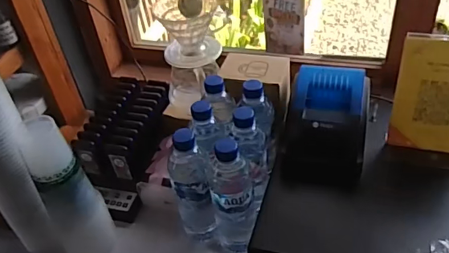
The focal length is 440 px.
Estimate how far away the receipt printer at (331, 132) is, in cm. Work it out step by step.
Endpoints: (326, 66), (326, 182)
Physical size ≈ 19.1 cm
Size in the image = 182 - 66 = 116 px
Depth = focal length * physical size / size in the image = 440 * 19.1 / 116 = 72.4 cm
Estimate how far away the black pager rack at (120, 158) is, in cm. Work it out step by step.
Endpoints: (151, 80), (114, 220)
Physical size ≈ 28.1 cm
Size in the image = sqrt((151 - 114)^2 + (220 - 80)^2) = 145 px
Depth = focal length * physical size / size in the image = 440 * 28.1 / 145 = 85.3 cm
